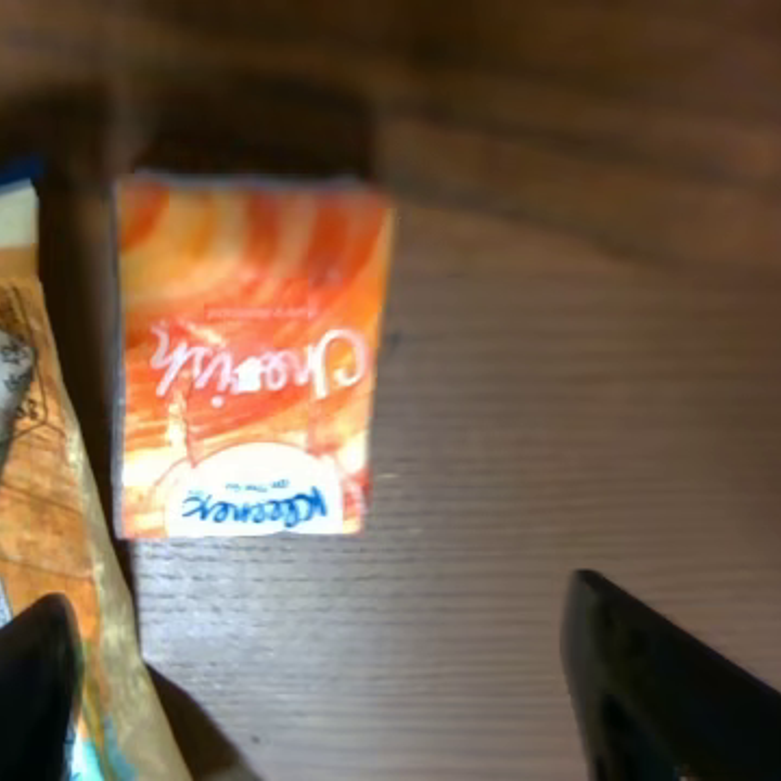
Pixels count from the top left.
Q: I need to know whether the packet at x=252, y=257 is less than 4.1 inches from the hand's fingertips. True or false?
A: True.
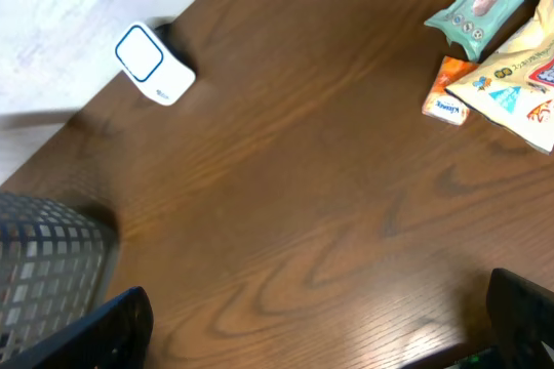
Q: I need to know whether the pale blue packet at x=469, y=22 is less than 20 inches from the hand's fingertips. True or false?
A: True.
